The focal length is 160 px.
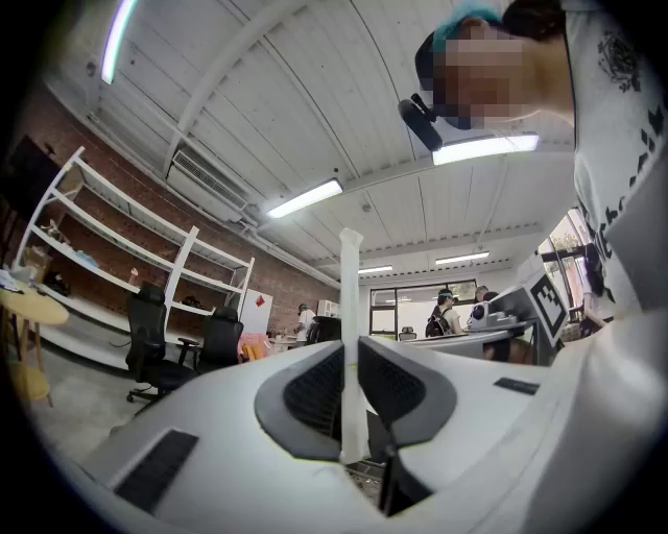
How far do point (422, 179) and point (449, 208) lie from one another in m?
0.68

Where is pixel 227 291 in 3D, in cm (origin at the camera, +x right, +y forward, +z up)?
(-158.3, 183.7, -36.4)

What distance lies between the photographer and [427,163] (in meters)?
1.24

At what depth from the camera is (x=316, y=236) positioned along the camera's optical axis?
2703mm

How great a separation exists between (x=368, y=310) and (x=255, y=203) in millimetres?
3468

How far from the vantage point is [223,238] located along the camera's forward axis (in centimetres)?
214.2

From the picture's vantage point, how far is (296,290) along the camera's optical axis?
10.788 ft

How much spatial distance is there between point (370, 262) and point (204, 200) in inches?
122.99

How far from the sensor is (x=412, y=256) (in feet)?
10.00

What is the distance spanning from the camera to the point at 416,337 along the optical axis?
3.48m

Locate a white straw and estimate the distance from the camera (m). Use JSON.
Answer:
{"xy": [350, 304], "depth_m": 0.109}

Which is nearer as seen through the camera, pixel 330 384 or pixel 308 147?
pixel 330 384

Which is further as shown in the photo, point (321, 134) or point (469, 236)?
point (469, 236)

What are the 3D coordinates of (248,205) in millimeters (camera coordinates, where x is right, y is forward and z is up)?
(-1427, 2084, 894)

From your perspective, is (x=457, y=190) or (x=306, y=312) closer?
(x=457, y=190)

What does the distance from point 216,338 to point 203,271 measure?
1019 mm

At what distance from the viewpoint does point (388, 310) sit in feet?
12.98

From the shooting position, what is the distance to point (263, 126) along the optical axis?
1.12 meters
